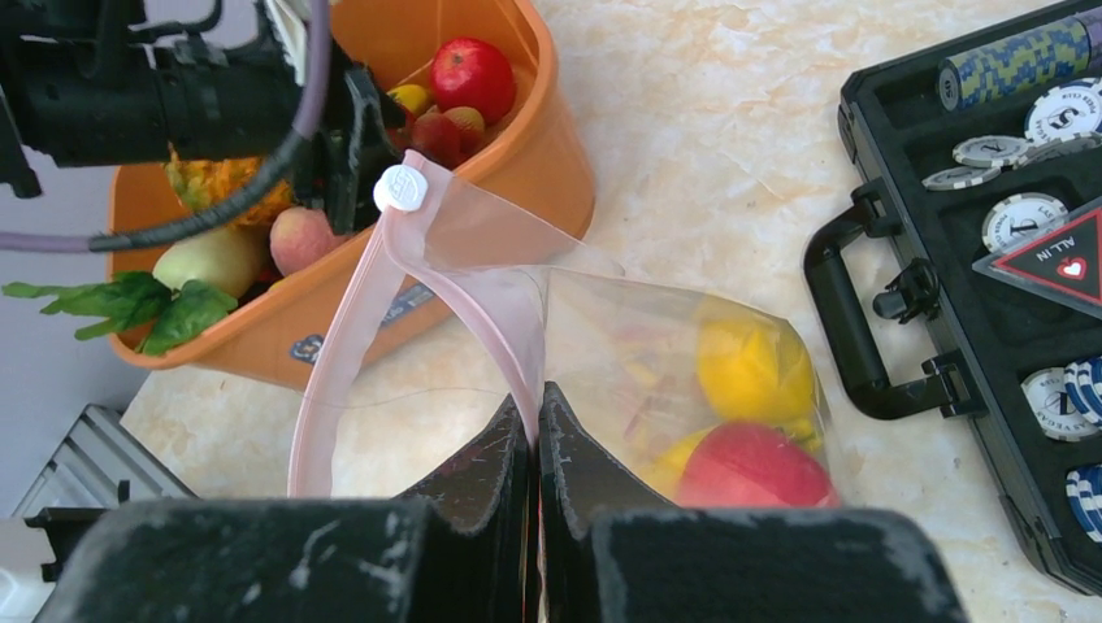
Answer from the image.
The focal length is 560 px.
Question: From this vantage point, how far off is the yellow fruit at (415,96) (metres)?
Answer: 0.515

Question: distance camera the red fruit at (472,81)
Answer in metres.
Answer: 0.491

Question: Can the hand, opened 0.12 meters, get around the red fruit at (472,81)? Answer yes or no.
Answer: Yes

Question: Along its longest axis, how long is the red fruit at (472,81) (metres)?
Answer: 0.078

